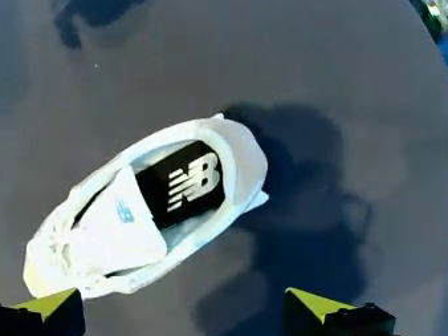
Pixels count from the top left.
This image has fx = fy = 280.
Q1. For the white shoe near (174,190), is its width over 8 in?
A) Yes B) No
A1. B)

